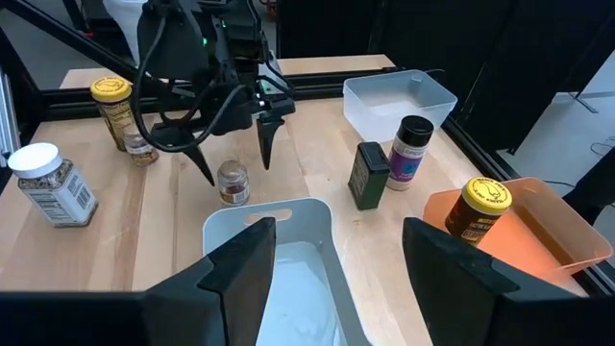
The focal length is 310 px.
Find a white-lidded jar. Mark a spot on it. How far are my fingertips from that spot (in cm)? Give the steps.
Where the fingertips would meet: pixel (339, 227), depth ≈ 10.9 cm
White-lidded jar: pixel (52, 183), depth ≈ 34.3 cm
Forward = object depth − fingertip depth = 34.3 − 10.9 = 23.4 cm
Right of the fingertips ≈ -29.7 cm
Down from the fingertips ≈ -0.9 cm
Straight-line distance = √(forward² + right² + down²) = √(23.4² + (-29.7)² + (-0.9)²) = 37.8 cm
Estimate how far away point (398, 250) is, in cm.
41.1
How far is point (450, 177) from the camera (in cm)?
51.6
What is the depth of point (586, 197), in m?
1.307
